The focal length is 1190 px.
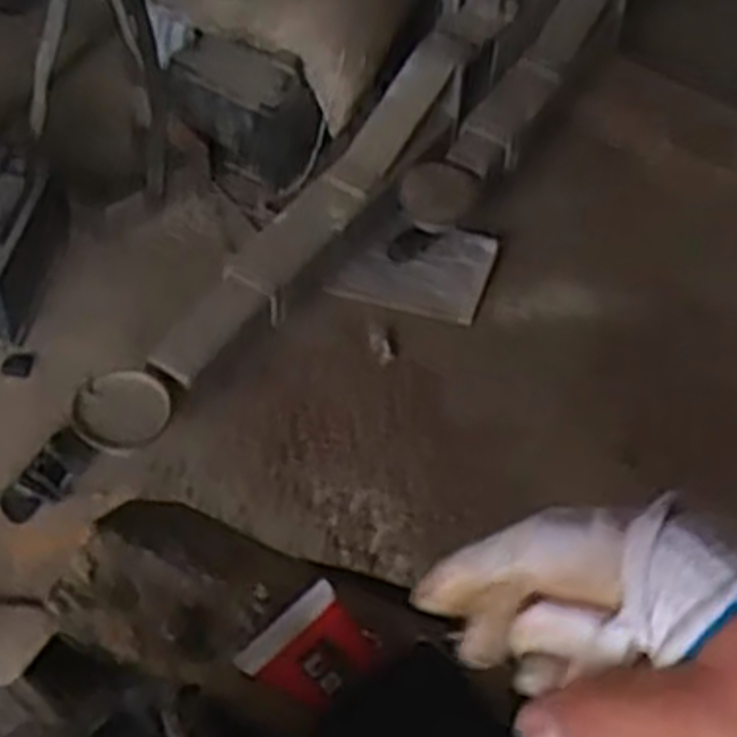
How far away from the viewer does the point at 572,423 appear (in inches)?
72.15

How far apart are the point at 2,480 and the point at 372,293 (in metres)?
0.599

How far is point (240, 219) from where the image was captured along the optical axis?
194.6 cm

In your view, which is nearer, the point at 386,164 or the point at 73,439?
the point at 73,439

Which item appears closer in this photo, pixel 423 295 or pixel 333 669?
pixel 333 669

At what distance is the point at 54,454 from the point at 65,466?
23 mm

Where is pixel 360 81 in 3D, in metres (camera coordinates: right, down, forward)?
(-0.013, -0.468, 1.930)

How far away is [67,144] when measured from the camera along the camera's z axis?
2.066 meters

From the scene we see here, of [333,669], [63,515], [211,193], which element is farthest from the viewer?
[211,193]

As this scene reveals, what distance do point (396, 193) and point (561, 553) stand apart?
58.00 inches

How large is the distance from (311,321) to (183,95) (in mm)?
523

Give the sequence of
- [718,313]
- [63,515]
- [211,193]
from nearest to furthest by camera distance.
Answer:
[63,515] < [718,313] < [211,193]

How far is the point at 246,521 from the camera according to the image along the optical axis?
158.4 centimetres

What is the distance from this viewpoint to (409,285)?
187.0cm

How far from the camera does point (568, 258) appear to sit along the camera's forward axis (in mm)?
1877

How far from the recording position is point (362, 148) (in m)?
1.858

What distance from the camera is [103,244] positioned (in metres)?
1.859

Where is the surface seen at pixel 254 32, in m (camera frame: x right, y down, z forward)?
(-0.175, -0.515, 1.817)

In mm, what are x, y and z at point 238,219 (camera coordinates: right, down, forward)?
(-212, -244, 1947)

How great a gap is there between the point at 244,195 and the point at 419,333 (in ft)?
1.309

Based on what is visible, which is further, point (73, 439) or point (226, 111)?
point (226, 111)

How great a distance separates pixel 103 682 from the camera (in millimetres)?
572

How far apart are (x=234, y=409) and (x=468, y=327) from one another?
392mm
